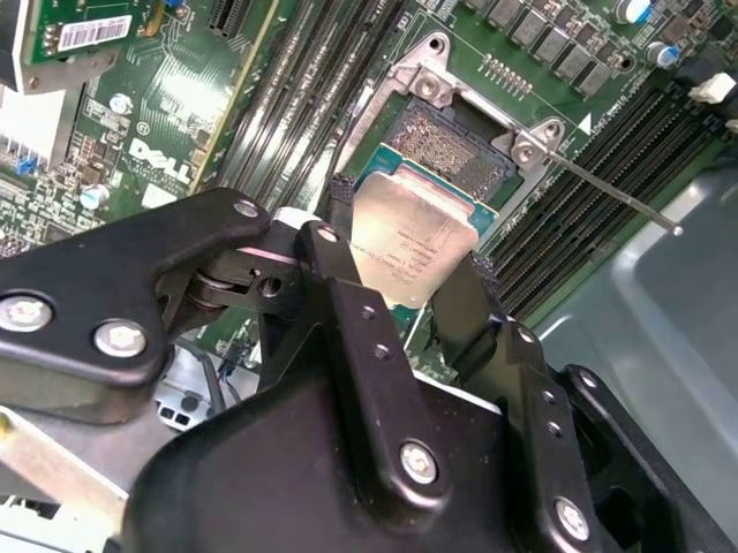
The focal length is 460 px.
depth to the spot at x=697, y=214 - 18 centimetres
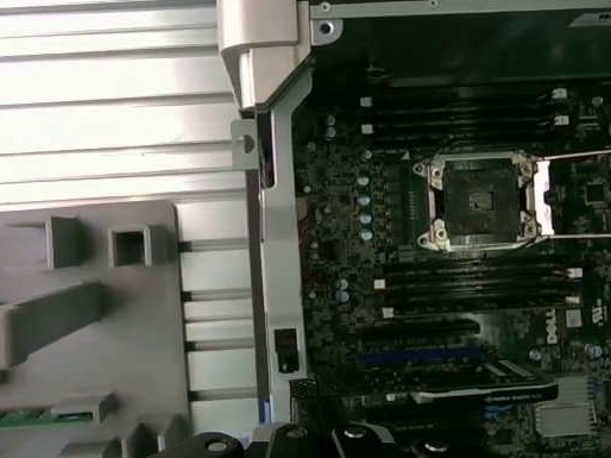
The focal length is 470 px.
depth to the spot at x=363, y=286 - 36 centimetres
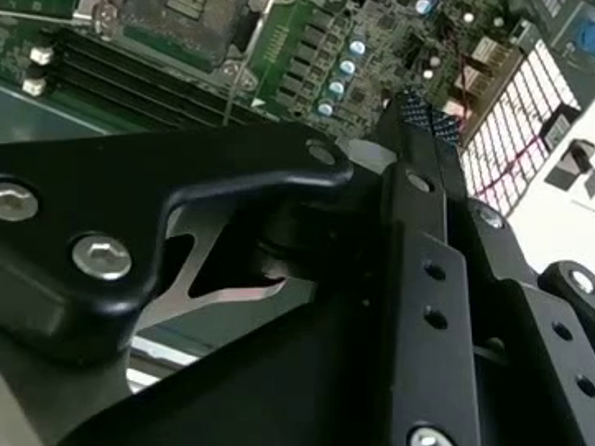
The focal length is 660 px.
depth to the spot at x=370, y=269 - 10 centimetres
